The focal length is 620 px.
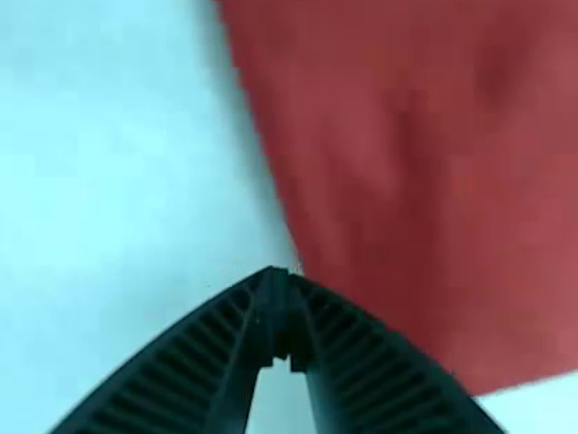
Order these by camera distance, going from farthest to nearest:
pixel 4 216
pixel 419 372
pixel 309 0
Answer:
pixel 4 216 > pixel 309 0 > pixel 419 372

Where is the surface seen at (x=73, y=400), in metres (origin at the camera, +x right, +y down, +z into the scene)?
(-0.072, 0.062, 0.215)

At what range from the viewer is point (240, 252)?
0.625 ft

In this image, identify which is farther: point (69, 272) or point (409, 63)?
point (69, 272)

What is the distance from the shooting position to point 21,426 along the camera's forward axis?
22.0 centimetres

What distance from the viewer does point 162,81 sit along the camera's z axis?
0.556 feet

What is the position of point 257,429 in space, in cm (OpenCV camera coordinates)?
(-1.1, 7.4, 21.9)

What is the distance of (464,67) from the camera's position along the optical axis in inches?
6.34

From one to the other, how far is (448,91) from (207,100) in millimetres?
65

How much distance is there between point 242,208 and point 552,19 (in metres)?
0.099

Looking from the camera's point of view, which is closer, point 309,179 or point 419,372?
point 419,372

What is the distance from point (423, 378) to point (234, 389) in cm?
3.1

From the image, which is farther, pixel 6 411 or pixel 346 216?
pixel 6 411

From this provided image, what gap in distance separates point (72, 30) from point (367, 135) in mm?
83

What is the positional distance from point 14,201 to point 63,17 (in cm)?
5.6

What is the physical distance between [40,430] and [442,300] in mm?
144

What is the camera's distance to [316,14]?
0.157 m

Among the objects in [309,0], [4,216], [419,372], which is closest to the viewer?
[419,372]

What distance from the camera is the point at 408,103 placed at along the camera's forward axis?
0.165 m

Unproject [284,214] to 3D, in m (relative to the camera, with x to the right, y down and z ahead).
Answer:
(-0.001, -0.001, 0.183)

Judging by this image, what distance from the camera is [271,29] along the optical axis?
159 millimetres

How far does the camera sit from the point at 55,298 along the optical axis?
0.199 m

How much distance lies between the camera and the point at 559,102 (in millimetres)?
163
